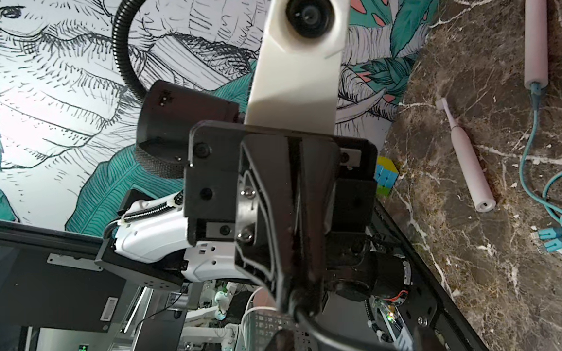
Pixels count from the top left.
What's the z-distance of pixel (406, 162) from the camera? 59.1 cm
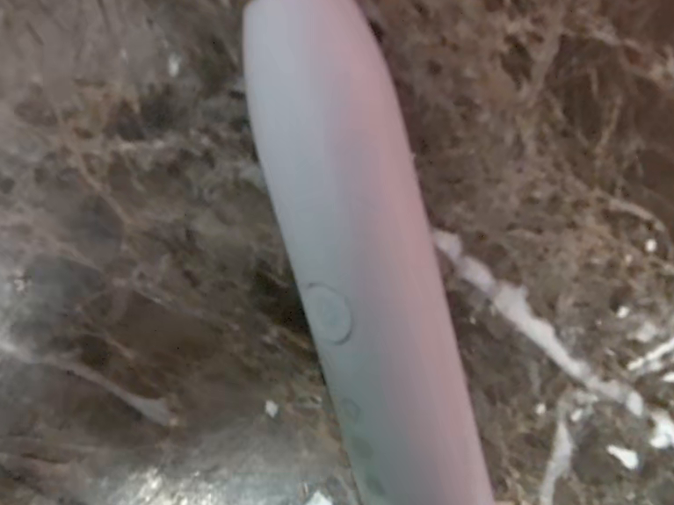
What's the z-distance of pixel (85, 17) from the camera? 9.7 cm
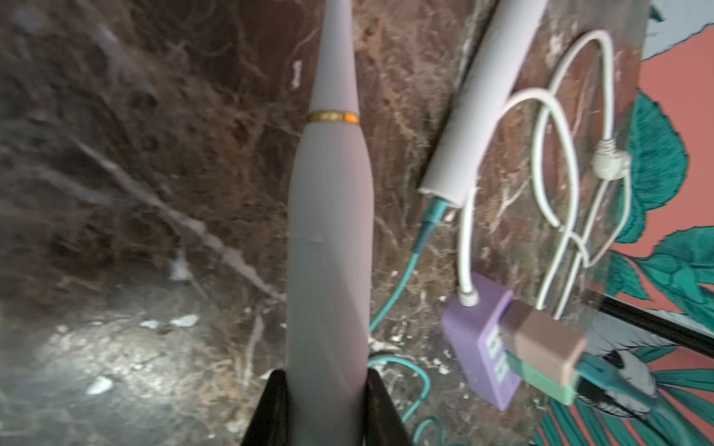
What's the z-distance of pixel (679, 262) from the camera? 66.6 cm
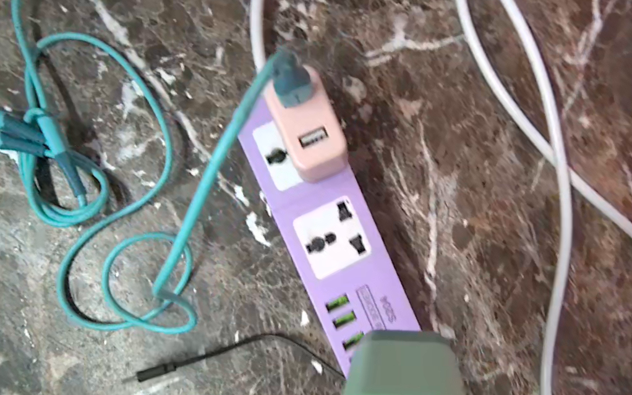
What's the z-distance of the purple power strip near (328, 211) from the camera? 23.1 cm
